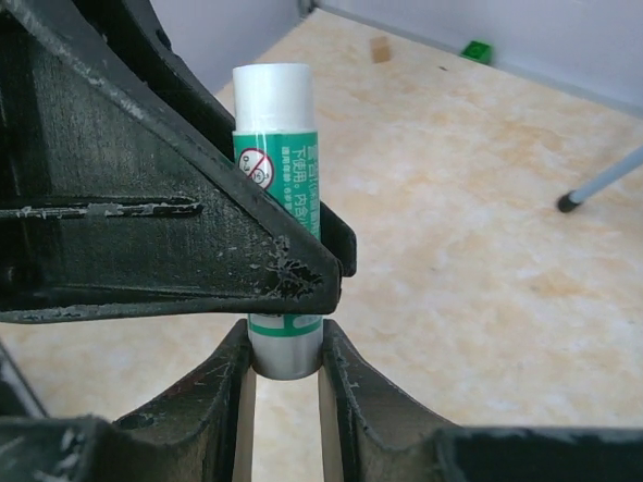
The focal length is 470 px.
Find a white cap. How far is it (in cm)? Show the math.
Position in the image: (274, 109)
Edges: (235, 100), (311, 96)
Apparent size = √((311 - 235)² + (100 - 96)²) = 76 px
True size ≈ 1.6 cm
Distance from the camera = focal length · true size / apparent size = 470 · 1.6 / 76 = 9.9 cm
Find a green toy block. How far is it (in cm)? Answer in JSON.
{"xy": [477, 51], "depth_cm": 66.1}
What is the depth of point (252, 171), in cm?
10.1
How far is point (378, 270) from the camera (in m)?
0.522
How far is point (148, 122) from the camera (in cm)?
9.1
